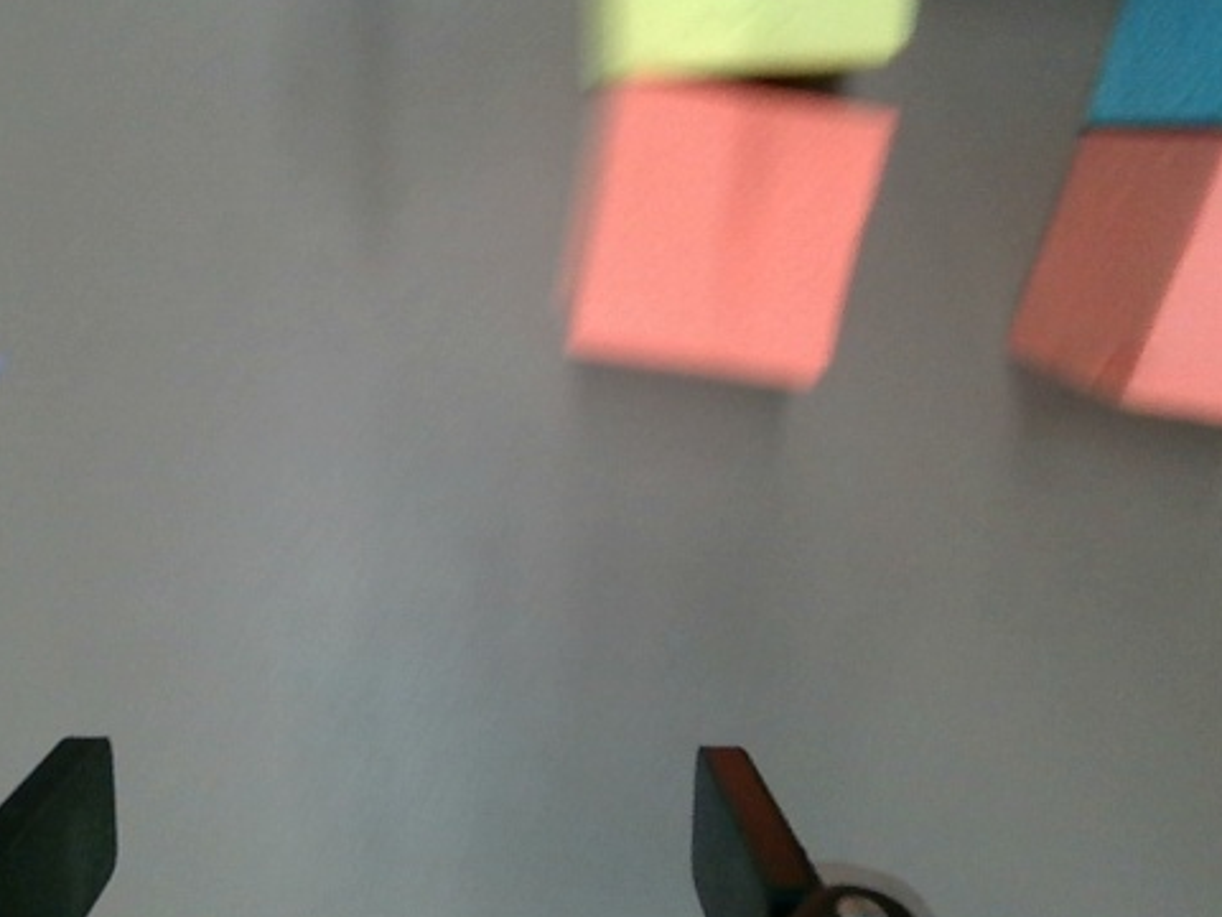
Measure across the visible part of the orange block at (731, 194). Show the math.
Real size: about 6.3 cm
Endpoints: (706, 374), (747, 86)
Size in the image = sqrt((747 - 706)^2 + (374 - 86)^2) = 291 px
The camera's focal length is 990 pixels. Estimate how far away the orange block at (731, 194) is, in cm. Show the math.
Depth = focal length * real size / size in the image = 990 * 6.3 / 291 = 21.4 cm
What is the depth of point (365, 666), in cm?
32.8
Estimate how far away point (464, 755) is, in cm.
33.8
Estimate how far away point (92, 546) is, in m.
0.318
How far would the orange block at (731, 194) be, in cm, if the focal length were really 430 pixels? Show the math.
Depth = focal length * real size / size in the image = 430 * 6.3 / 291 = 9.3 cm
